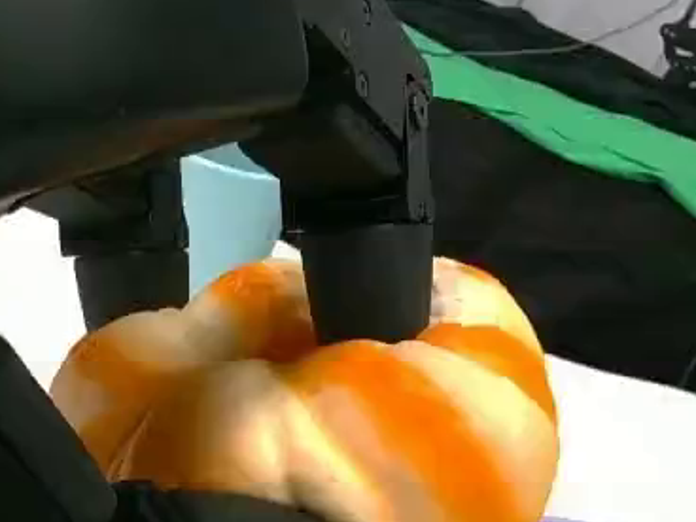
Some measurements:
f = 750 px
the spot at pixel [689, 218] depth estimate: 0.685 metres
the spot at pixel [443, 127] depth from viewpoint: 0.730 metres
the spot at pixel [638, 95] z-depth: 1.018 metres
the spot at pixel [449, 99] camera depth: 0.724 metres
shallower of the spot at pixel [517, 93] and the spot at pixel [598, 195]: the spot at pixel [598, 195]
